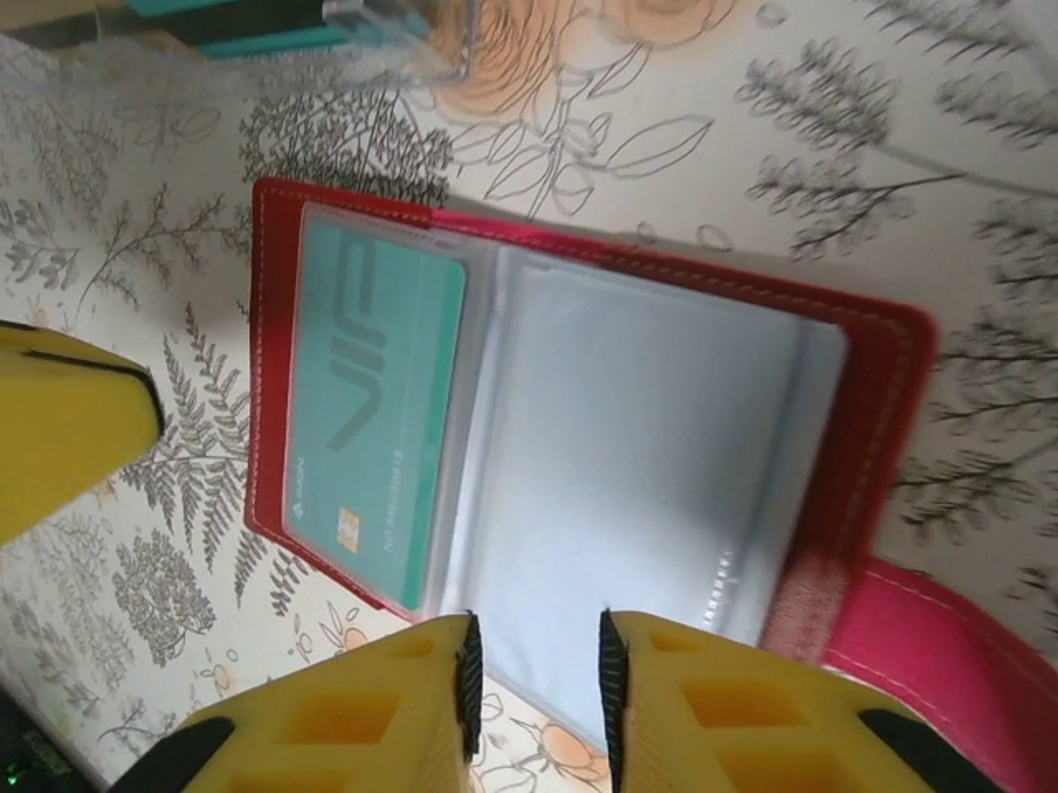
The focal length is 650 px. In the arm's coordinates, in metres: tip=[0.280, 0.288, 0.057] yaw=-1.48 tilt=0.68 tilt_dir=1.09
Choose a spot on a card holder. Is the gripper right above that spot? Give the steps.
Card holder: pixel (633, 400)
Spot straight below the gripper: (643, 569)
Offset right in the picture ≈ -0.001 m
Offset up in the picture ≈ 0.032 m
Picture right, in the arm's axes = (cos(yaw), sin(yaw)) = (cos(-1.48), sin(-1.48)) = (0.091, -0.996)
Picture up, in the arm's axes = (-sin(yaw), cos(yaw)) = (0.996, 0.091)
Move = offset right × picture right + offset up × picture up = -0.001 × (0.091, -0.996) + 0.032 × (0.996, 0.091) = (0.032, 0.004) m
New position = tip + move = (0.280, 0.288) + (0.032, 0.004) = (0.312, 0.292) m
Distance to move = √(0.032² + 0.004²) = 0.032 m
Lined up (within 0.02 m)? 0.032 ≥ 0.02, so no
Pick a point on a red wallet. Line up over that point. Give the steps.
Red wallet: pixel (865, 618)
Spot straight below the gripper: (643, 569)
Offset right in the picture ≈ 0.038 m
Offset up in the picture ≈ -0.003 m
Picture right, in the arm's axes = (cos(yaw), sin(yaw)) = (cos(-1.48), sin(-1.48)) = (0.091, -0.996)
Picture up, in the arm's axes = (-sin(yaw), cos(yaw)) = (0.996, 0.091)
Move = offset right × picture right + offset up × picture up = 0.038 × (0.091, -0.996) + (-0.003) × (0.996, 0.091) = (0.000, -0.038) m
New position = tip + move = (0.280, 0.288) + (0.000, -0.038) = (0.280, 0.250) m
Distance to move = √(0.000² + (-0.038)²) = 0.038 m
Lined up before moving (within 0.02 m)? 0.038 ≥ 0.02, so no
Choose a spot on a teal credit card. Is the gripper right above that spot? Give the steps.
Teal credit card: pixel (381, 301)
Spot straight below the gripper: (643, 569)
Offset right in the picture ≈ -0.064 m
Offset up in the picture ≈ 0.053 m
Picture right, in the arm's axes = (cos(yaw), sin(yaw)) = (cos(-1.48), sin(-1.48)) = (0.091, -0.996)
Picture up, in the arm's axes = (-sin(yaw), cos(yaw)) = (0.996, 0.091)
Move = offset right × picture right + offset up × picture up = -0.064 × (0.091, -0.996) + 0.053 × (0.996, 0.091) = (0.047, 0.069) m
New position = tip + move = (0.280, 0.288) + (0.047, 0.069) = (0.327, 0.357) m
Distance to move = √(0.047² + 0.069²) = 0.083 m
Lined up (within 0.02 m)? 0.083 ≥ 0.02, so no
